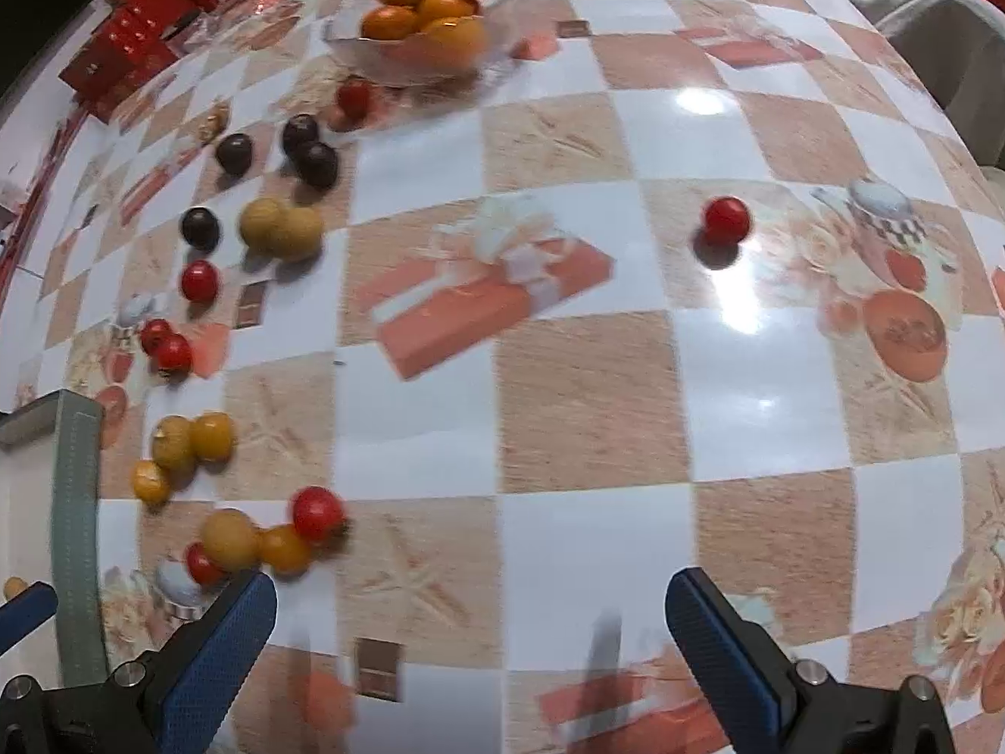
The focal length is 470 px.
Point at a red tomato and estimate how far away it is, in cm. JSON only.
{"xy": [319, 517], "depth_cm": 15.6}
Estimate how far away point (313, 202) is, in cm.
21.0
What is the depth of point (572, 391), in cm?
16.1
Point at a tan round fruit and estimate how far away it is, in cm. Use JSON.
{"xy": [230, 533], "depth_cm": 16.4}
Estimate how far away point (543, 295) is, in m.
0.169
